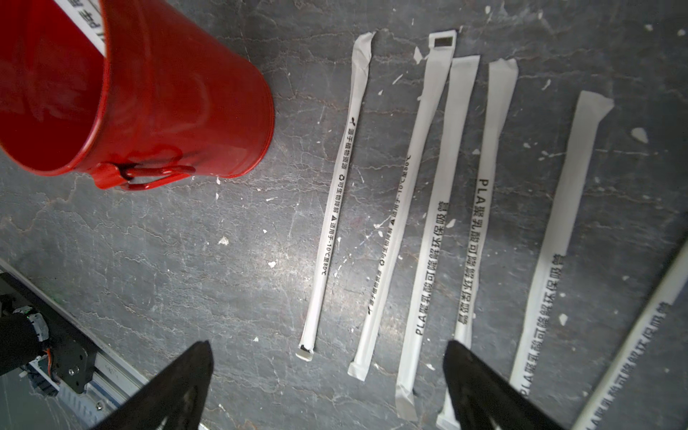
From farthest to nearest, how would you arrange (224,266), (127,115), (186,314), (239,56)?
(186,314) > (224,266) > (239,56) > (127,115)

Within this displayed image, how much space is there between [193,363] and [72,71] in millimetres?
162

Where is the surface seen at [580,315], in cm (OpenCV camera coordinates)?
(15.3, 5.7, 14.8)

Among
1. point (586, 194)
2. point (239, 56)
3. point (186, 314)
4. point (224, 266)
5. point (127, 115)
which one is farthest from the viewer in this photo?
point (186, 314)

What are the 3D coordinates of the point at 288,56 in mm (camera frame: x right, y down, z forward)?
(-32, -112, 182)

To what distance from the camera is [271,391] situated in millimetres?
225

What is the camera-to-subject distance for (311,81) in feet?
0.589

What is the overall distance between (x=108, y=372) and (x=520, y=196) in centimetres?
46.6

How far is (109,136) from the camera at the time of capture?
97 millimetres

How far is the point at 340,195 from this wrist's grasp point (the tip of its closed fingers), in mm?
106

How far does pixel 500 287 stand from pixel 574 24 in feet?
0.480

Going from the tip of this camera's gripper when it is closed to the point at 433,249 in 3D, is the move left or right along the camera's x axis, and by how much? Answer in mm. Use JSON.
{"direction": "right", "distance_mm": 69}

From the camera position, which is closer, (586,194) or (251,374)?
(586,194)

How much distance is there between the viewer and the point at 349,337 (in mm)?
195

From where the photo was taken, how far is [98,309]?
0.949 ft

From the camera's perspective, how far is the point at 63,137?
129 millimetres

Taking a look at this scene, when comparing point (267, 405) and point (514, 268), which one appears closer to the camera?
point (514, 268)

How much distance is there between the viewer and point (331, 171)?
0.183 meters

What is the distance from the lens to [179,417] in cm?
7.9

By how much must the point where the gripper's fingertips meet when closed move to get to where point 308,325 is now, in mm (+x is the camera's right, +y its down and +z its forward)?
(-20, 35, 105)

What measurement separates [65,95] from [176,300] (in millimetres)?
184

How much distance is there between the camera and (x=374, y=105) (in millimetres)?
168

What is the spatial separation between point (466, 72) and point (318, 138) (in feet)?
0.337

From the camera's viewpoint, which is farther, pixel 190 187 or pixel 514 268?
pixel 190 187

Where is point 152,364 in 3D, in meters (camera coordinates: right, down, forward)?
(-0.202, 0.158, 0.272)

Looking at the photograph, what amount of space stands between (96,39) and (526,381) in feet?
1.001

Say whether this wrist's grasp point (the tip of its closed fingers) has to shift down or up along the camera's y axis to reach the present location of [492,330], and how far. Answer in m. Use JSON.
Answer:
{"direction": "down", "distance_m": 0.023}
